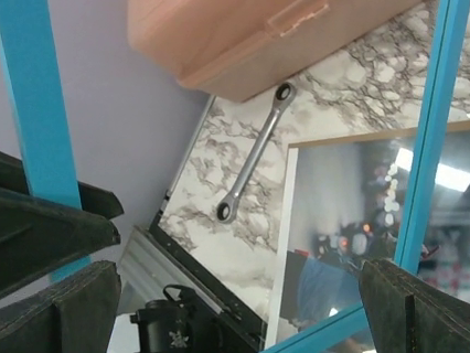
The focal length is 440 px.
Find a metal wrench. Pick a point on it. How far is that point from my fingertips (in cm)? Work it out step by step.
Where the fingertips would meet: at (240, 269), depth: about 14.9 cm
Metal wrench: at (285, 93), depth: about 63.9 cm
Ahead = object depth - fingertip depth = 63.9 - 14.9 = 49.0 cm
Right of the fingertips: about 4.6 cm
Down from the fingertips: about -19.5 cm
Distance = sqrt(ahead^2 + right^2 + down^2) = sqrt(49.0^2 + 4.6^2 + (-19.5)^2) = 52.9 cm
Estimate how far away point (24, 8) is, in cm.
16.7
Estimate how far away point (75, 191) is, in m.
0.202
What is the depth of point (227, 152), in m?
0.700
